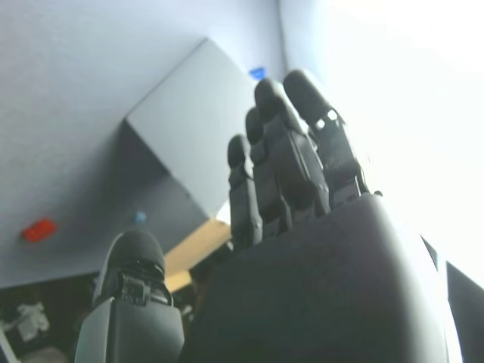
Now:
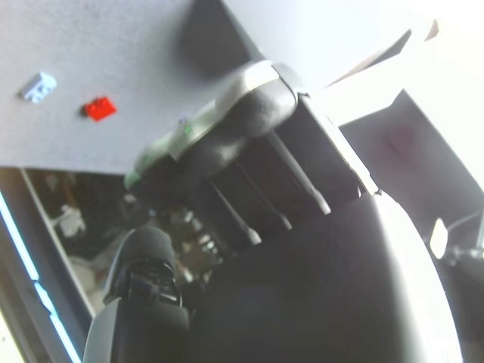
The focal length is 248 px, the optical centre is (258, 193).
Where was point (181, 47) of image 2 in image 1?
[114, 167]
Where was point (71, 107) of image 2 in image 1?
[9, 235]
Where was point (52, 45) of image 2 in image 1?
out of view
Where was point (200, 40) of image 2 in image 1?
[133, 158]
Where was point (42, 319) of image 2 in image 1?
out of view
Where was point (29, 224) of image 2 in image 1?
out of view
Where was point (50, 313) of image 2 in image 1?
out of view
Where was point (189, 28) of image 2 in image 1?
[119, 152]
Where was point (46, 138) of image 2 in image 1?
out of view
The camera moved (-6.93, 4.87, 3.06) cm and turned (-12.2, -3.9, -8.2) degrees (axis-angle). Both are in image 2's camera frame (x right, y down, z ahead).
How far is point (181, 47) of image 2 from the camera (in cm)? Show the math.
In image 1: (114, 167)
Lens distortion: small
Without the rotation = (114, 167) rotated by (12.2, 3.9, 8.2) degrees = (138, 94)
Shift in y = 94 - 47 = 47 px
Pixels from centre = 94 - 193 = -99 px
Depth = (focal length * move down - pixels from centre * move ahead) / shift = (248 * 4.87 - (-99) * 3.06) / 47 = (1207.76 - (-302.94)) / 47 = 1510.7 / 47 = 32.1 cm
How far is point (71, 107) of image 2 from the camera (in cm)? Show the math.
In image 1: (9, 235)
Lens distortion: too large to triangulate
Estimated depth ≈ 30.8 cm
